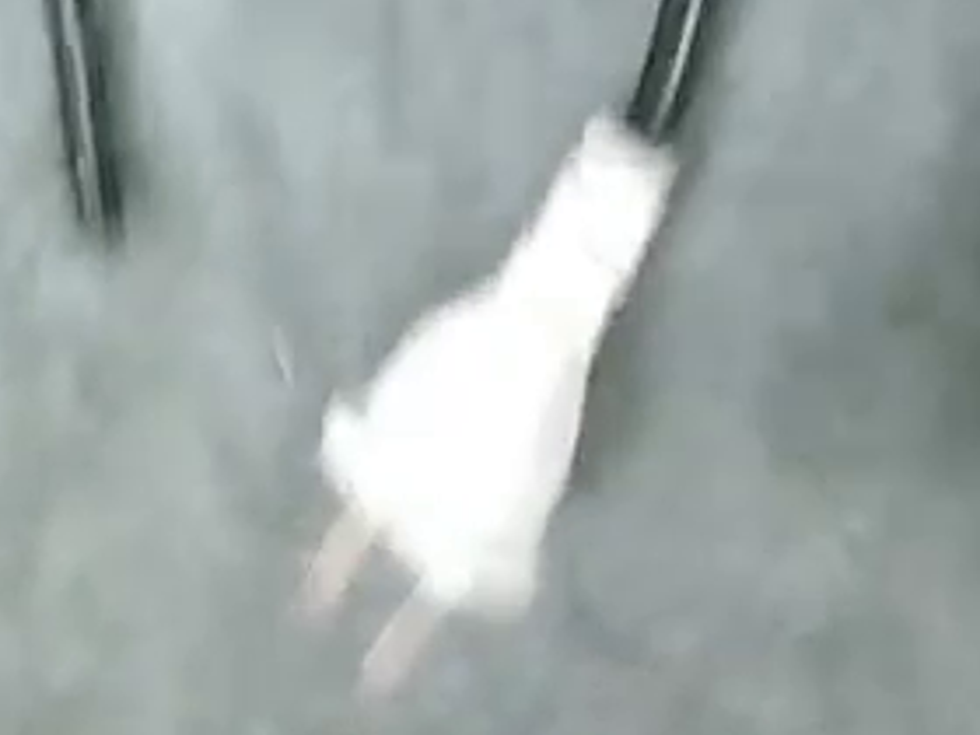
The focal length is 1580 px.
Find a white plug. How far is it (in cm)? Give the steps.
Pixel: (446, 470)
Edge pixels: (387, 366), (580, 431)
Span in the image = √((580 - 387)² + (431 - 366)²) = 204 px
Actual span ≈ 2.0 cm
Depth = focal length · actual span / span in the image = 1580 · 2.0 / 204 = 15.5 cm
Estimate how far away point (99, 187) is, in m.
0.149
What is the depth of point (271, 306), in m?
0.156
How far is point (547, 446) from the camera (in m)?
0.156
